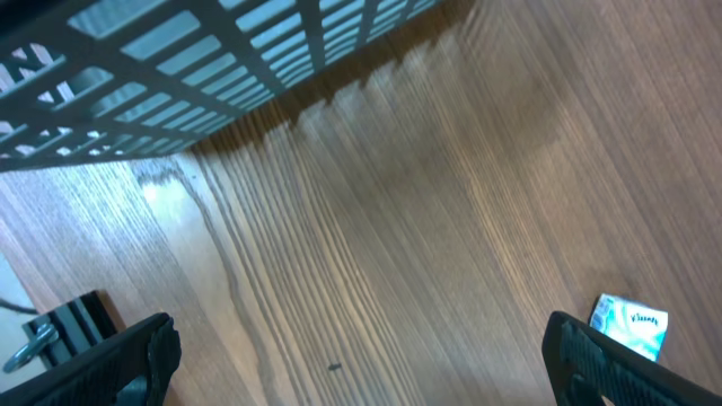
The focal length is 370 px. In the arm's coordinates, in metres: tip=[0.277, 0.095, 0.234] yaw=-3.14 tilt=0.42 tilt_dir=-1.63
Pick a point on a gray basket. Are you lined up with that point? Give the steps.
Gray basket: pixel (131, 73)
Where the gripper would land: (353, 231)
Gap right in the picture ≈ -0.086 m
Gap up in the picture ≈ 0.081 m
Picture right, in the arm's axes = (cos(yaw), sin(yaw)) = (cos(-3.14), sin(-3.14)) = (-1.000, -0.002)
Picture up, in the arm's axes = (-sin(yaw), cos(yaw)) = (0.002, -1.000)
Move = gap right × picture right + gap up × picture up = -0.086 × (-1.000, -0.002) + 0.081 × (0.002, -1.000) = (0.086, -0.081) m
Target = tip + move = (0.277, 0.095) + (0.086, -0.081) = (0.363, 0.014) m
Distance to move = √(0.086² + (-0.081)²) = 0.118 m
Lined up (within 0.02 m)? 0.118 ≥ 0.02, so no
